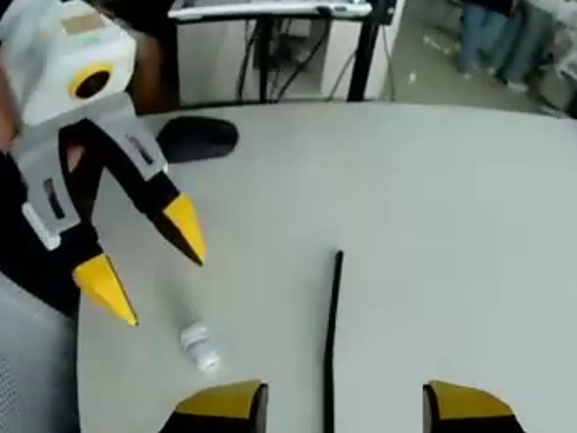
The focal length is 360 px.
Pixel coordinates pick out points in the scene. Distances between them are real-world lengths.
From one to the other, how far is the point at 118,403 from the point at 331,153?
34.7cm

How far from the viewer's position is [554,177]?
450 millimetres

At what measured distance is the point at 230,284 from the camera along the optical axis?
0.289 m

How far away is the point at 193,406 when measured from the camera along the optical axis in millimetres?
87

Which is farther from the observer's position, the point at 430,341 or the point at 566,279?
the point at 566,279

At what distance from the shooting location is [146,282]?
0.282 meters

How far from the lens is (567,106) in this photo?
6.862 feet

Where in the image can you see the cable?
(332, 333)

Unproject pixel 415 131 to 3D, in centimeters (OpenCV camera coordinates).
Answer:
(18.1, -12.3, 48.1)

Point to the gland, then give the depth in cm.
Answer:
[197, 344], 24.8 cm

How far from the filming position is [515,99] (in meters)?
2.569

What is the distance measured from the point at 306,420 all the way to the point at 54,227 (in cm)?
20.2

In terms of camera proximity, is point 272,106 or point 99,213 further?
point 272,106

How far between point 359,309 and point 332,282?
0.107 feet

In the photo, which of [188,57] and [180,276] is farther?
[188,57]

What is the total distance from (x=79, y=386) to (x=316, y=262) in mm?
227

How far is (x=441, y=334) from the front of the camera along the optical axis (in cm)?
26.6

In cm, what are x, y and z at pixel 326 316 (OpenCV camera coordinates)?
(2.9, 8.0, 27.5)

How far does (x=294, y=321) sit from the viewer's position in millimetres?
270
